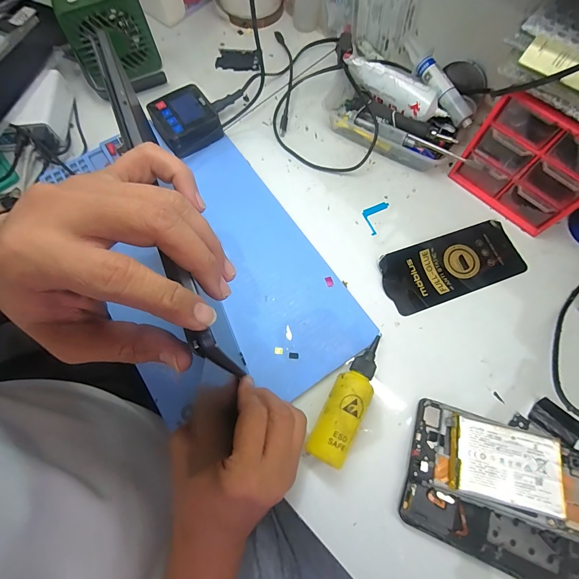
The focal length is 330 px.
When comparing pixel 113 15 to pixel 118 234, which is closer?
pixel 118 234

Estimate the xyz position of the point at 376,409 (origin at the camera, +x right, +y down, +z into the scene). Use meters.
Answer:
(0.083, 0.115, 0.311)

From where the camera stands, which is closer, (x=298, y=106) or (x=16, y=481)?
(x=16, y=481)

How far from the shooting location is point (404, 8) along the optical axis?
0.402 m

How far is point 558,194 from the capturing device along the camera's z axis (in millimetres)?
353

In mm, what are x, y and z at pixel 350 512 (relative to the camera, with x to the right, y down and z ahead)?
(54, 196, 287)

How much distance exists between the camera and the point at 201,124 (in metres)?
0.387

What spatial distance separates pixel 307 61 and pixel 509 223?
1.150 feet

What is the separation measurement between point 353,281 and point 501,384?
177mm

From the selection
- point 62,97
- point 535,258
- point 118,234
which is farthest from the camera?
point 62,97

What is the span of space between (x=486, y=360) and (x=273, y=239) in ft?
0.838

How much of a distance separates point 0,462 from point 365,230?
1.223 feet

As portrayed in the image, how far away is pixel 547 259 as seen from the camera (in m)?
0.371

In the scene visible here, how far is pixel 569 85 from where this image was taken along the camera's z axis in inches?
10.03

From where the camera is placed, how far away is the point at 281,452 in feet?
0.816

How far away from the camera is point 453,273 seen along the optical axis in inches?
14.31

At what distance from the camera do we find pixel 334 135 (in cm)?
42.8

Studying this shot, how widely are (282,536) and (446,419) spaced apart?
303 mm

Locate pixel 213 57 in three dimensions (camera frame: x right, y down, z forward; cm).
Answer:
(-10.9, -33.1, 46.7)

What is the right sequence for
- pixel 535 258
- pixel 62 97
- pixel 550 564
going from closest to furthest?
pixel 550 564 → pixel 535 258 → pixel 62 97

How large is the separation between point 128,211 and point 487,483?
341 millimetres

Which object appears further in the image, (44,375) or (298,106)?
(298,106)

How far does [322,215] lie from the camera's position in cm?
38.9
